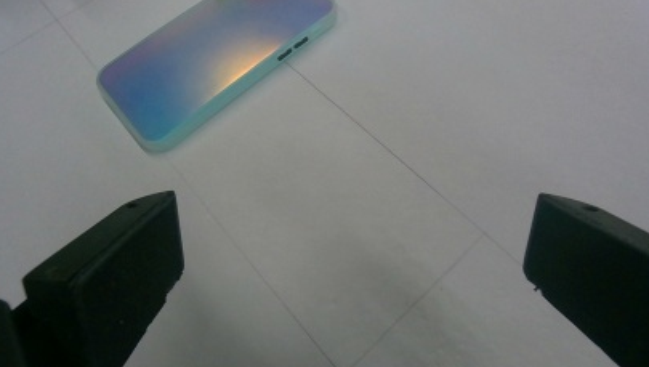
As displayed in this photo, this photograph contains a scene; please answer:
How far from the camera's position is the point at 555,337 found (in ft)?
0.48

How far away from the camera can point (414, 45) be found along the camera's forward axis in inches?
8.48

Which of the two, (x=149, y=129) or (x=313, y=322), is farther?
(x=149, y=129)

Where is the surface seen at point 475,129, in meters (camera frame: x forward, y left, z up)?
(0.189, -0.081, 0.029)

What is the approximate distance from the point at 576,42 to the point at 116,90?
10.84 inches

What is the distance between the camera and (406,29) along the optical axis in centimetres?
22.1

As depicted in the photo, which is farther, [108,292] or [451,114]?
[451,114]

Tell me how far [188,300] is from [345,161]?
0.10 m

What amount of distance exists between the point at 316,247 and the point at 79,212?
132 mm

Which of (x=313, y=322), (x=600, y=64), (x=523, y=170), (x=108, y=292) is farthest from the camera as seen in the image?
(x=600, y=64)

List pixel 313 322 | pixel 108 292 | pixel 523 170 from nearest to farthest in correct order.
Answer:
pixel 108 292
pixel 313 322
pixel 523 170

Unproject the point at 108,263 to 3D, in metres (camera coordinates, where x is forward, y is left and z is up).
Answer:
(0.062, 0.039, -0.015)

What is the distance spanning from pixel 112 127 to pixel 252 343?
152mm

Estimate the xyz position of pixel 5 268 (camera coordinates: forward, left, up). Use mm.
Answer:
(178, 167, -44)

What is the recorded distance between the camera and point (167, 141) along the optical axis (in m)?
0.20

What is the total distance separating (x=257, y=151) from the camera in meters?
0.19

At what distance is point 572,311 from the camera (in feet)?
0.26

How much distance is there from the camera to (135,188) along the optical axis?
191mm

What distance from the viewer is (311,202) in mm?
180

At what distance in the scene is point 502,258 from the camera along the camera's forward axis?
0.16m

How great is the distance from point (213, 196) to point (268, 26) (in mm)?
112

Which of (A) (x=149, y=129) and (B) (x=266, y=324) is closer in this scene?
(B) (x=266, y=324)

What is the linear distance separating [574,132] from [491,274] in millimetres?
92
